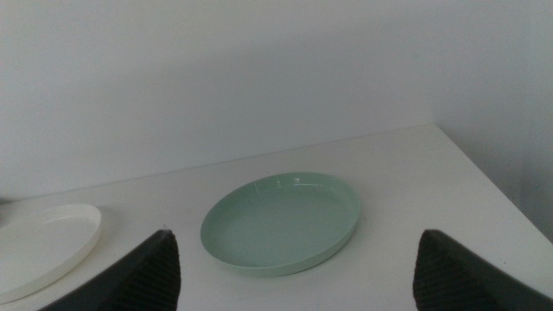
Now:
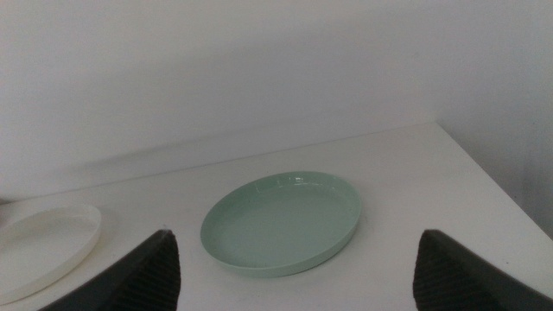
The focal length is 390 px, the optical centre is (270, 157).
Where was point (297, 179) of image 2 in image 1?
[297, 179]
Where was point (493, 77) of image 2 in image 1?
[492, 79]
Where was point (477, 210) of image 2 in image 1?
[475, 211]
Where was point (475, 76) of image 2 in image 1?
[474, 78]
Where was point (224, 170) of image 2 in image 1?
[224, 171]
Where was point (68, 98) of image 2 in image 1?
[69, 99]
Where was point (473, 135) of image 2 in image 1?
[471, 136]
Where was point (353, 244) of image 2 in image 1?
[353, 244]
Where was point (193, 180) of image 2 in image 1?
[193, 180]
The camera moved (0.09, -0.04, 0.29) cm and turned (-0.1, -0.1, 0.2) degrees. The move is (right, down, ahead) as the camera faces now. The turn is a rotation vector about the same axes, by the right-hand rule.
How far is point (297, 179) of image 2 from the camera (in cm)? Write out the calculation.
Same point in image 1: (297, 179)
Lens distortion: small
Corrected for the turn = (297, 179) rotated by (0.1, 0.1, -0.2) degrees = (298, 178)
Disparity in x = 298 − 297 = 1 px, too small to triangulate
Depth ≈ 52.1 cm
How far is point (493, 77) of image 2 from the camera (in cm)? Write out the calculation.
Same point in image 1: (492, 79)
Lens distortion: small
Corrected for the turn = (492, 79) rotated by (0.1, 0.1, -0.2) degrees = (493, 77)
Disparity in x = 493 − 493 = 0 px, too small to triangulate
Depth ≈ 59.1 cm
